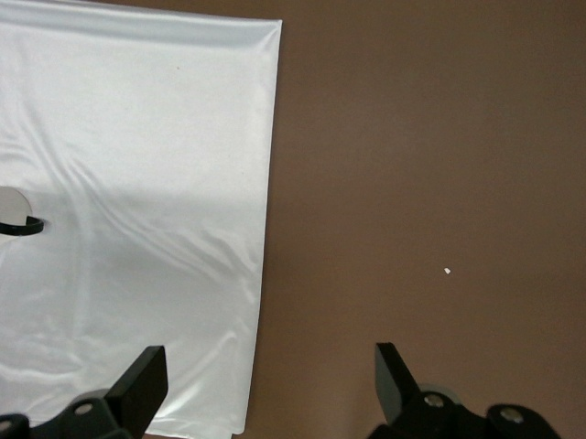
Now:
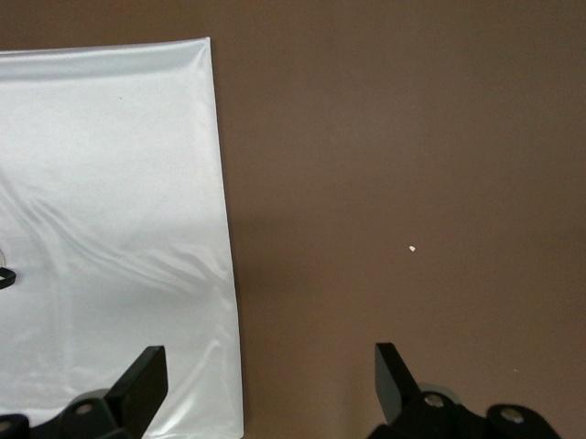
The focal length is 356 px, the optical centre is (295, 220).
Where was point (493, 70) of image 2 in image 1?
[563, 104]
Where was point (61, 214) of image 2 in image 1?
[96, 177]
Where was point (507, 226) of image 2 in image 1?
[547, 264]
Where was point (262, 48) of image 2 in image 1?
[333, 41]
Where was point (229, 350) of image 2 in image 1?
[244, 344]
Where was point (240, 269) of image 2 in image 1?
[270, 263]
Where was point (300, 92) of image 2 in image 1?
[364, 94]
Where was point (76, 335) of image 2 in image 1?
[90, 303]
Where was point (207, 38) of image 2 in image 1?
[279, 21]
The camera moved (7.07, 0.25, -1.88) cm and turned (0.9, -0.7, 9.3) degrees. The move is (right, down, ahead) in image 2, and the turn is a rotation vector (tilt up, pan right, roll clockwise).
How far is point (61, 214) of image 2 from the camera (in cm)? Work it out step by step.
In image 1: (96, 177)
Lens distortion: small
With the camera's turn undone = (96, 177) rotated by (-0.9, 0.7, -9.3) degrees = (98, 215)
Shift in x = 98 - 61 = 37 px
Pixels from centre = 98 - 295 = -197 px
Depth = (focal length × move right - pixels from centre × move ahead) / shift = (356 × 7.07 - (-197) × (-1.88)) / 37 = (2516.92 - 370.36) / 37 = 2146.56 / 37 = 58.0 cm
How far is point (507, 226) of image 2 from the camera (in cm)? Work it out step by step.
In image 1: (547, 264)
Lens distortion: small
With the camera's turn undone = (547, 264) rotated by (-0.9, 0.7, -9.3) degrees = (558, 228)
Shift in x = 558 - 507 = 51 px
Pixels from centre = 558 - 295 = 263 px
Depth = (focal length × move right - pixels from centre × move ahead) / shift = (356 × 7.07 - 263 × (-1.88)) / 51 = (2516.92 - (-494.44)) / 51 = 3011.36 / 51 = 59.0 cm
